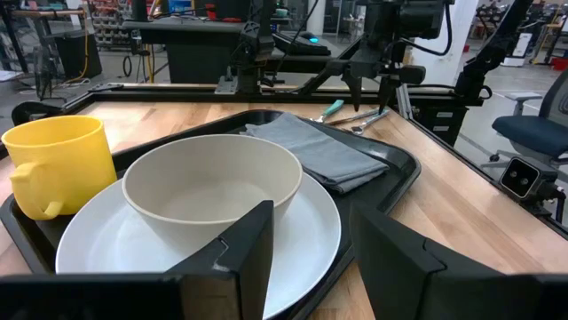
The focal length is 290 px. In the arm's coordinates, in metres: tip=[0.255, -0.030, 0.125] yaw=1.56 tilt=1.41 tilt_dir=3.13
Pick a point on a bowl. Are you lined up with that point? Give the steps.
Bowl: at (213, 192)
Spot straight below the gripper: below the image
Offset right in the image ≈ -0.095 m
Offset up in the image ≈ 0.202 m
Image right, in the arm's axes = (cos(yaw), sin(yaw)) = (cos(1.56), sin(1.56)) = (0.011, 1.000)
Image up, in the arm's axes = (-sin(yaw), cos(yaw)) = (-1.000, 0.011)
Move = offset right × image right + offset up × image up = -0.095 × (0.011, 1.000) + 0.202 × (-1.000, 0.011) = (-0.203, -0.093) m
New position = tip + move = (0.255, -0.030) + (-0.203, -0.093) = (0.052, -0.123) m
Length of the move = √((-0.203)² + (-0.093)²) = 0.223 m
Lined up (within 0.02 m)? 0.223 ≥ 0.02, so no
